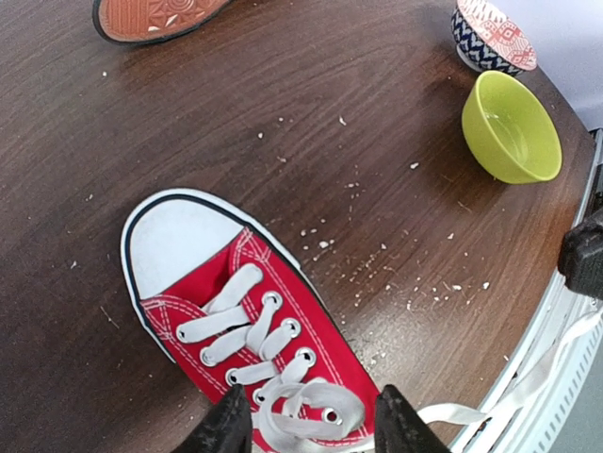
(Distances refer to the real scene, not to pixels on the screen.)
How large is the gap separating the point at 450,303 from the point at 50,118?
1.159 feet

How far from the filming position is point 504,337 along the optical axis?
23.0 centimetres

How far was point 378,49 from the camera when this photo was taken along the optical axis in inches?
10.76

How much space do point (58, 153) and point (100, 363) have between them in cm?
15.6

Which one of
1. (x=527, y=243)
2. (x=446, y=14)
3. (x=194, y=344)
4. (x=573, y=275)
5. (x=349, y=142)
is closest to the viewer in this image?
(x=573, y=275)

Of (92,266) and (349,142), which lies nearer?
(92,266)

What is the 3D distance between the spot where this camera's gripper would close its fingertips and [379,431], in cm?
2.4

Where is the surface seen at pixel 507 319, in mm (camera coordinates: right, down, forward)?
(173, 72, 234)

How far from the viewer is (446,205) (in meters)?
0.24

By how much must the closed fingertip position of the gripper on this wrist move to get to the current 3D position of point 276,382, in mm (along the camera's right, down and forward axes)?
(-16, 14, 42)

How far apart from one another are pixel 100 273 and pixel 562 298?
41.1 centimetres

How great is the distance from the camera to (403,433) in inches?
2.56

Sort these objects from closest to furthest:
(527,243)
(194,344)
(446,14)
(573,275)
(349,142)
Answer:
(573,275) → (194,344) → (349,142) → (527,243) → (446,14)

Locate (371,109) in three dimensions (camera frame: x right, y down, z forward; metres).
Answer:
(0.053, -0.107, 0.251)

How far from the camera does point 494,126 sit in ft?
0.88

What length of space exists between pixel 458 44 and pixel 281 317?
330 mm

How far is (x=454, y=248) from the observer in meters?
0.24

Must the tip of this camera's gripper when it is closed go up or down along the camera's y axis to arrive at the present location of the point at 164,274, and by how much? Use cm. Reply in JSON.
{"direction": "up", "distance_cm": 3.4}

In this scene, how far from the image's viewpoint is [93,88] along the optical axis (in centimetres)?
20.1

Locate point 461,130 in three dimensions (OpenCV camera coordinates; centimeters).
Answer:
(14.6, -10.1, 27.1)

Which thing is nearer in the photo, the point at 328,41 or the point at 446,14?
the point at 328,41

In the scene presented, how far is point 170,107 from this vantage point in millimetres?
211

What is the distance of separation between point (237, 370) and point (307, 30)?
28.7 centimetres

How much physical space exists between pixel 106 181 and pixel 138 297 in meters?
0.10

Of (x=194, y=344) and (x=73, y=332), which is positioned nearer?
(x=194, y=344)

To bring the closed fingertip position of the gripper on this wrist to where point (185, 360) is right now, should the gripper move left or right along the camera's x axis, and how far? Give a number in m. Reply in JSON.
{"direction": "left", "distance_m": 0.063}

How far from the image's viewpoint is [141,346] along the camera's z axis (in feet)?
0.56
